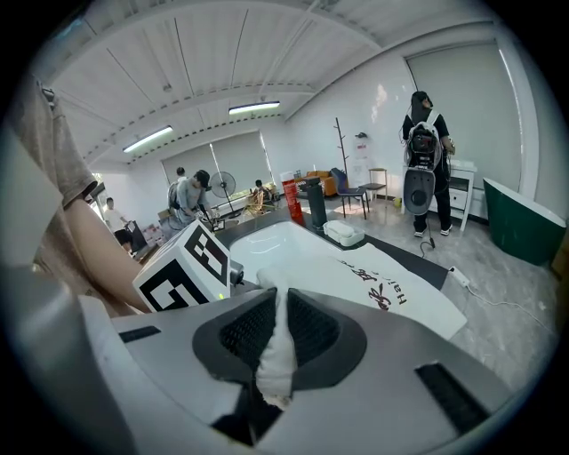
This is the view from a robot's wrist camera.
**Question:** Given 500 cm, is the point at (x=361, y=203) nearer the camera than that?
a: No
b: Yes
**Answer:** b

**Question:** Camera-to-point at (x=327, y=182) range?
a: 308 cm
b: 463 cm
**Answer:** a

**Question:** How far back from the lens is the point at (x=295, y=338)?
a: 4 cm
b: 19 cm
c: 9 cm
**Answer:** c

**Question:** whether the point at (x=278, y=217) is farther from the viewer than the point at (x=329, y=243)
a: No
b: Yes
**Answer:** b

**Question:** Depth estimate for the point at (x=159, y=203), please.
a: 359 cm
b: 575 cm
**Answer:** a

**Question:** Measure the point at (x=327, y=182) to the point at (x=159, y=203), straight line.
a: 532 cm
b: 1049 cm
**Answer:** a

